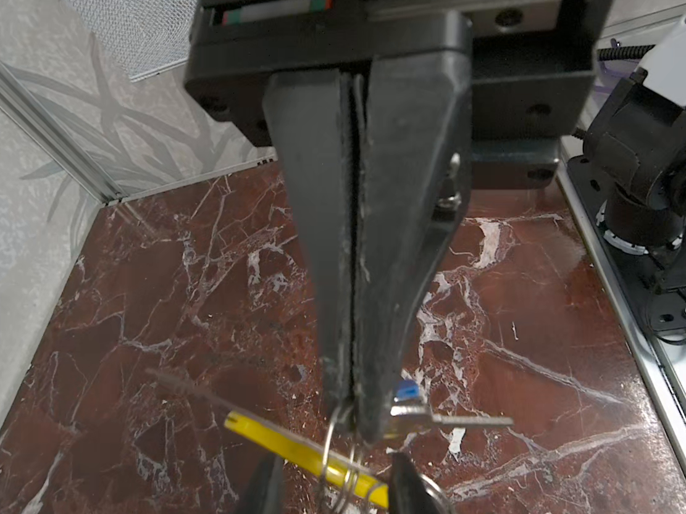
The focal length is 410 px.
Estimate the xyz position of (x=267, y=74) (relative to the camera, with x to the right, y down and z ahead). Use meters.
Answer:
(-0.018, -0.041, 0.097)

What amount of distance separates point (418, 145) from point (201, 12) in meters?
0.070

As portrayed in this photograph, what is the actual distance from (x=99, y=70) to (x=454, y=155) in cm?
69.5

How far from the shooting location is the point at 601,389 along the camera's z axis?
1.140 feet

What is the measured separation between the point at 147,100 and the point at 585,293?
65.6 centimetres

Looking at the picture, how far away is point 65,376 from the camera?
53.7cm

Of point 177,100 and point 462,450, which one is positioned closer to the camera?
point 462,450

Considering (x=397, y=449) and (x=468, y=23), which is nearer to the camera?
(x=468, y=23)

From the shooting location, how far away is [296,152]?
95 millimetres

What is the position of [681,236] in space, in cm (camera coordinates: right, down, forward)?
(29.2, -1.7, 36.3)

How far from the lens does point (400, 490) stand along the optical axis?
0.264 ft

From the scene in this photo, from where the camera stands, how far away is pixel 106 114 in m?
0.669

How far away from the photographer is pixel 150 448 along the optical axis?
443mm

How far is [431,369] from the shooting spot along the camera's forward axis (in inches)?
15.65

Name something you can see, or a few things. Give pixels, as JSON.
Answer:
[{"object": "blue-tagged key", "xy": [447, 420]}]

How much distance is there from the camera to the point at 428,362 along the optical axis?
402 millimetres

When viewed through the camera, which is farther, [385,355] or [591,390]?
[591,390]

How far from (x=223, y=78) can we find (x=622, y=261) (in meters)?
0.408
